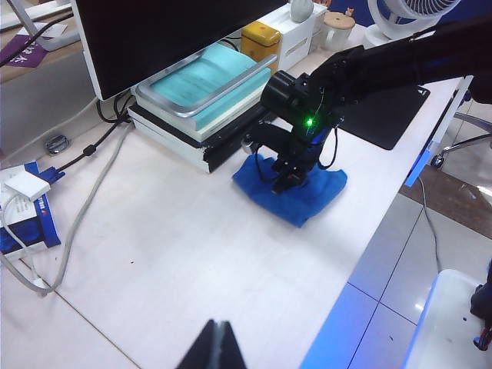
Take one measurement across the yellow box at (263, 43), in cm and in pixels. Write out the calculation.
Physical size ~ 9.6 cm
Edge pixels: (242, 33), (278, 51)
Size in the image = sqrt((278 - 242)**2 + (51 - 33)**2) = 40 px
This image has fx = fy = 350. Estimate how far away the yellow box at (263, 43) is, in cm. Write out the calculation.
Distance = focal length * physical size / size in the image = 350 * 9.6 / 40 = 84.0 cm
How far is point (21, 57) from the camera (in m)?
0.616
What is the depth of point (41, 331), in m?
0.473
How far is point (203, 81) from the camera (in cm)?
72.9
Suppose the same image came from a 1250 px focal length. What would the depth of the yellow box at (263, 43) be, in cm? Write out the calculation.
Distance = focal length * physical size / size in the image = 1250 * 9.6 / 40 = 300.0 cm
